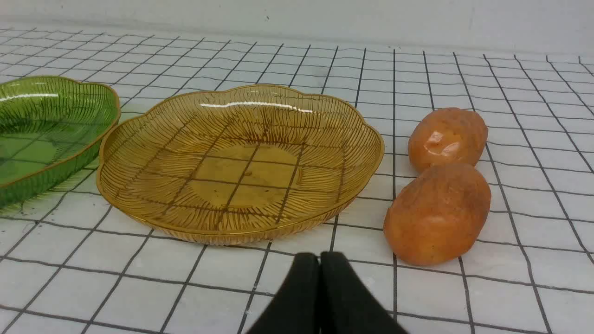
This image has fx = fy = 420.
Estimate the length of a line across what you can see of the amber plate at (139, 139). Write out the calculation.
Actual size ~ 24.9 cm
Edges: (96, 183), (384, 147)
Size in the image = sqrt((384 - 96)**2 + (183 - 147)**2) = 290 px
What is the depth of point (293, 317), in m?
0.082
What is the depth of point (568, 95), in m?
0.571
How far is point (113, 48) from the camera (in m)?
0.738
